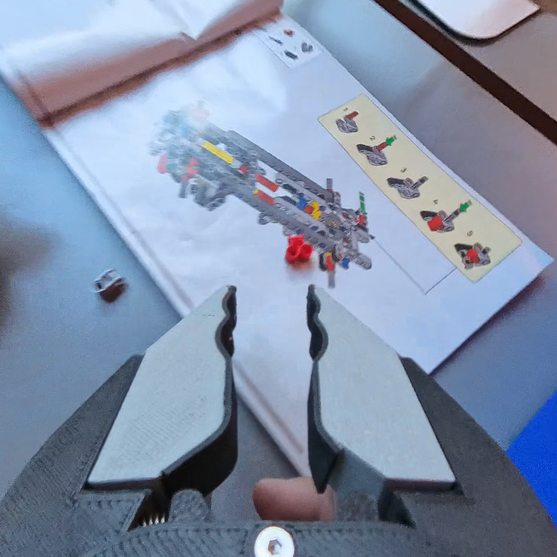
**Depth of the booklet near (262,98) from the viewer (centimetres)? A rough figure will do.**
Looks like 24 cm.

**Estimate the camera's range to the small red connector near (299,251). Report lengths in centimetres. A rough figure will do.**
Somewhere near 19 cm.

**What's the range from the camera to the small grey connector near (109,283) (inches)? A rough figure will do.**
About 7 in from the camera.

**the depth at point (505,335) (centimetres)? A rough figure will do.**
Point (505,335) sits about 19 cm away.

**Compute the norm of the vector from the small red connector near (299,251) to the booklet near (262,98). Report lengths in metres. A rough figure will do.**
About 0.12 m apart.

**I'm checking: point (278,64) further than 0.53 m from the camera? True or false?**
false

